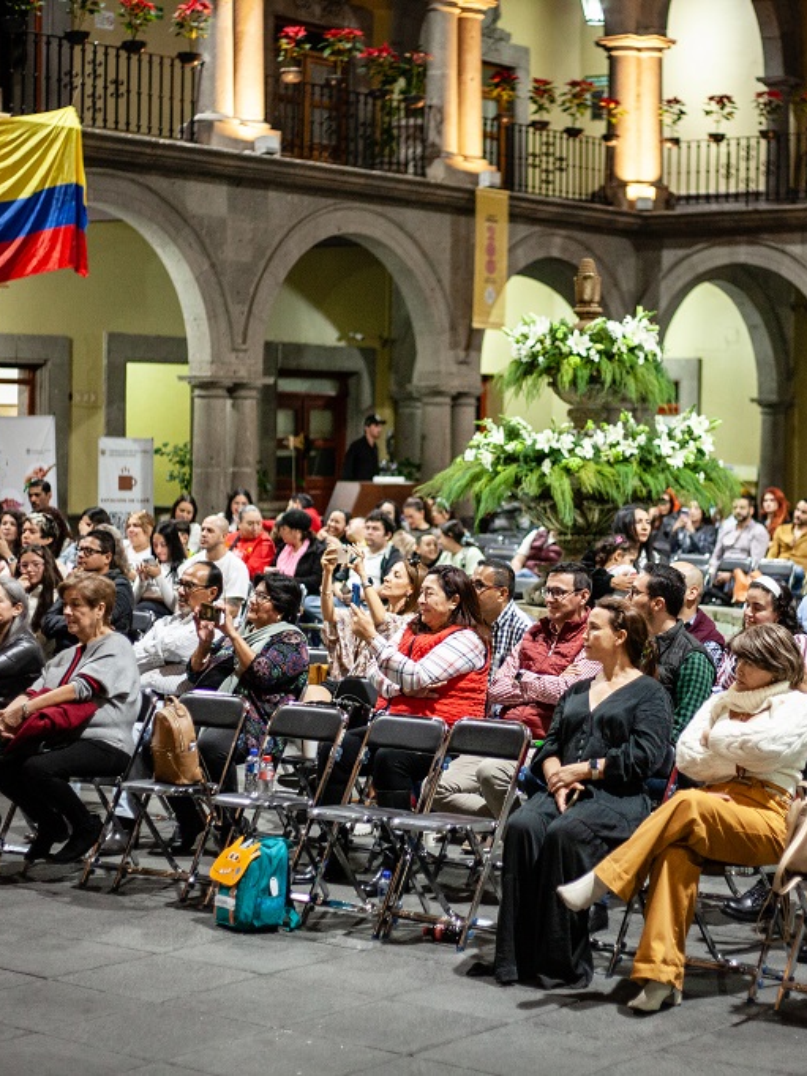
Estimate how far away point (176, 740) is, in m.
7.68
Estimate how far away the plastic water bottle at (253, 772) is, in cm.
790.0
